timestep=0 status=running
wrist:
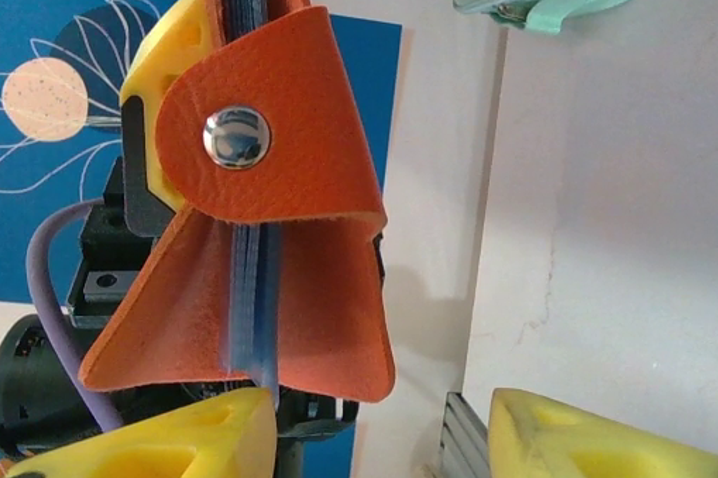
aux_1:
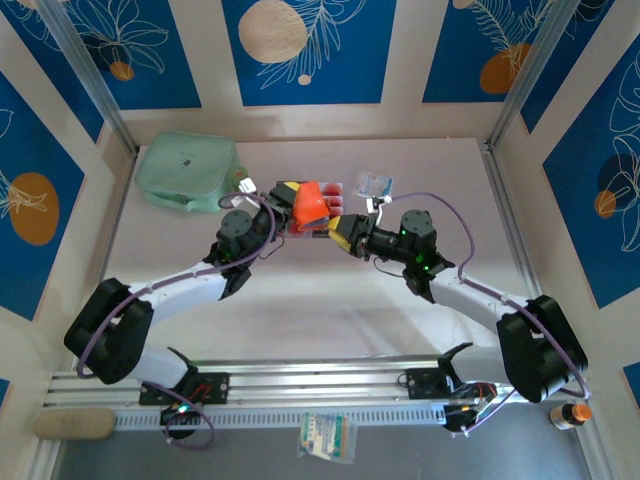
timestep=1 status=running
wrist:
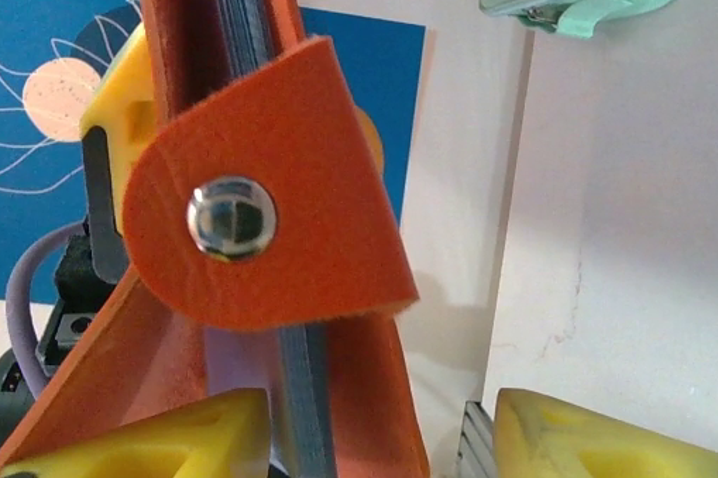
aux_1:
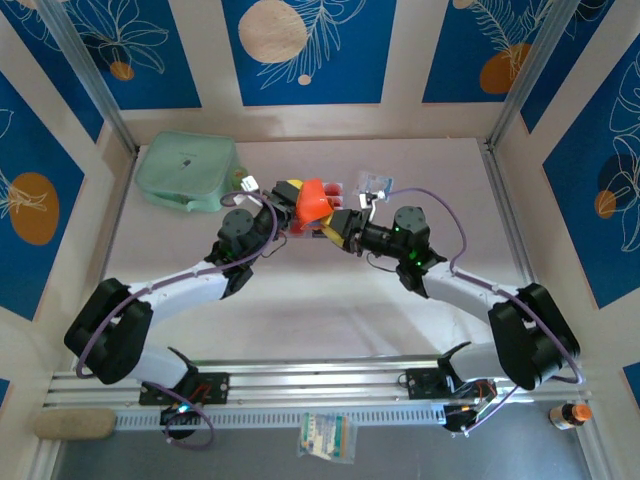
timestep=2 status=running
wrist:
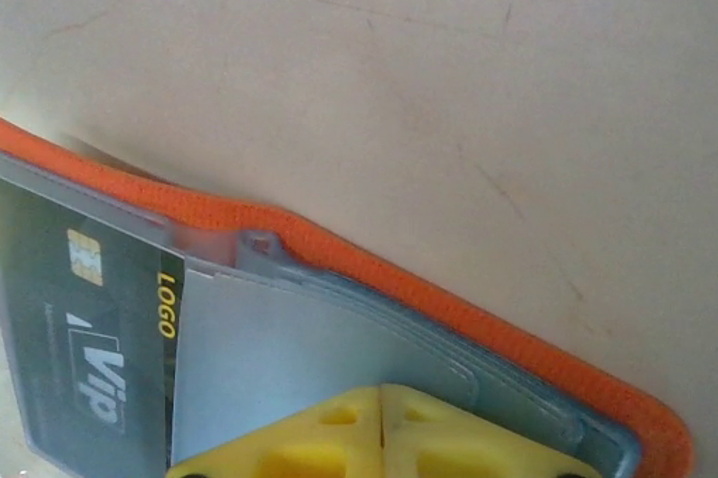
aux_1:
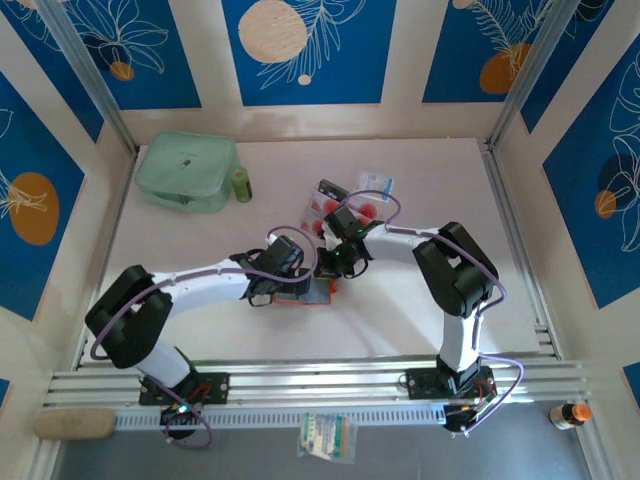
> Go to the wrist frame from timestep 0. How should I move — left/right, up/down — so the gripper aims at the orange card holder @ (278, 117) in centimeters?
Left 1.6 centimeters, up 4.7 centimeters.
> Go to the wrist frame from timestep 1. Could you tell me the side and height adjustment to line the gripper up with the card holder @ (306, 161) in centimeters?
Left 0.9 centimeters, up 4.8 centimeters.
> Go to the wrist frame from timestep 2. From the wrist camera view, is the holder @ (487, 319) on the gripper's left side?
Nope.
